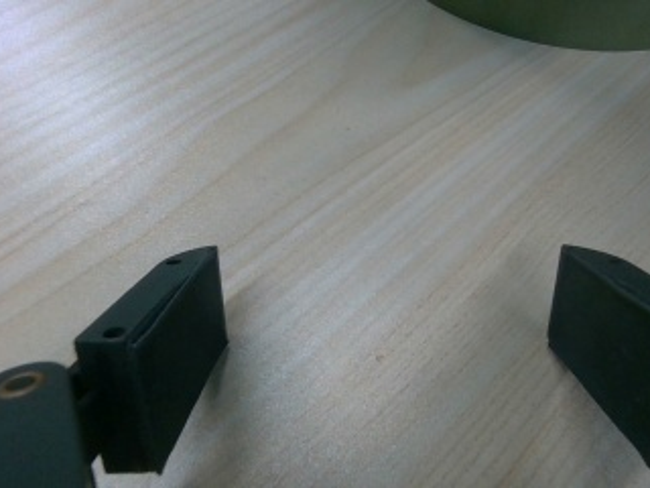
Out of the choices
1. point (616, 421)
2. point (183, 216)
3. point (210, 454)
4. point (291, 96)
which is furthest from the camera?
point (291, 96)

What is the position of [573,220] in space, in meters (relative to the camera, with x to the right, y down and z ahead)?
(0.069, -0.006, 0.116)

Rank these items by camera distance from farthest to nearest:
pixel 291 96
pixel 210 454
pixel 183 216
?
pixel 291 96, pixel 183 216, pixel 210 454

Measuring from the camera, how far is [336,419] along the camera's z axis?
9.5cm

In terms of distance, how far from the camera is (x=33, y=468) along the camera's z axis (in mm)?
49

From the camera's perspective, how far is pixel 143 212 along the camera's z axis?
124 millimetres

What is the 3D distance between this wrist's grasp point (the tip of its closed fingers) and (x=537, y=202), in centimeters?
4.7

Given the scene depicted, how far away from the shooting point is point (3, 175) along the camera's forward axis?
0.133 meters

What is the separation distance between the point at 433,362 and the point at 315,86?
0.096 meters

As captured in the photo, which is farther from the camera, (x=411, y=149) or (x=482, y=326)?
(x=411, y=149)

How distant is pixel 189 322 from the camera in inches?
3.03

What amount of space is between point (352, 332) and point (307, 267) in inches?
0.81

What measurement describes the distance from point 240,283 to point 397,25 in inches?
4.44

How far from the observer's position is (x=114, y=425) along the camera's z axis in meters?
0.065

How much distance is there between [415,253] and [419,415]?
0.132ft

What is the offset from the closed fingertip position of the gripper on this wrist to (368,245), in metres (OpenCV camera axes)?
(-0.006, -0.007, 0.003)

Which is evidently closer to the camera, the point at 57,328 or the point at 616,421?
the point at 616,421

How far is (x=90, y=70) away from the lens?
0.505 ft

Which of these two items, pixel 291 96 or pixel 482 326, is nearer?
pixel 482 326

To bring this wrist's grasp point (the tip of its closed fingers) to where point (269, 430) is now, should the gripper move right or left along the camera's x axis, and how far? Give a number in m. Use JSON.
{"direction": "left", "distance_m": 0.029}

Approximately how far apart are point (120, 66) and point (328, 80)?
0.071m

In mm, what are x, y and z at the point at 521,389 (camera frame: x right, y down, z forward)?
(44, 33, 96)

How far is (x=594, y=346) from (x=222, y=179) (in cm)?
10.1

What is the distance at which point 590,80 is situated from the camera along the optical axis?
14.3cm

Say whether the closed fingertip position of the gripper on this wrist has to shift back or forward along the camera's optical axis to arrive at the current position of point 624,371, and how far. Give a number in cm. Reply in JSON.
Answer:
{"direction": "back", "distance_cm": 4.4}

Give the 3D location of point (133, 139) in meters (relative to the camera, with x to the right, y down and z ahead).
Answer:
(-0.058, -0.032, 0.138)

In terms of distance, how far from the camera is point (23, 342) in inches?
4.25
